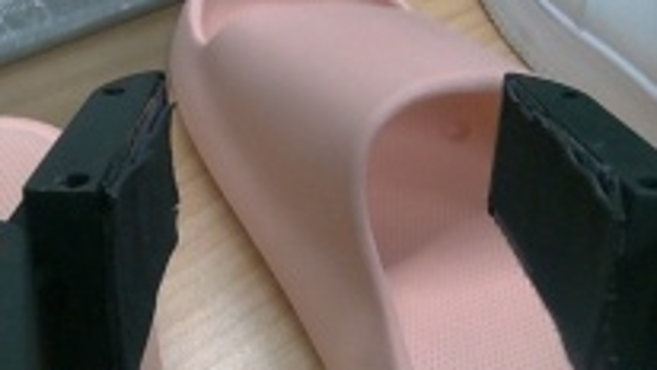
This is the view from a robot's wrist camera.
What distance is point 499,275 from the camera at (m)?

0.212 metres

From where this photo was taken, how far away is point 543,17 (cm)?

29.7 centimetres

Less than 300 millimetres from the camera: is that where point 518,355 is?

yep

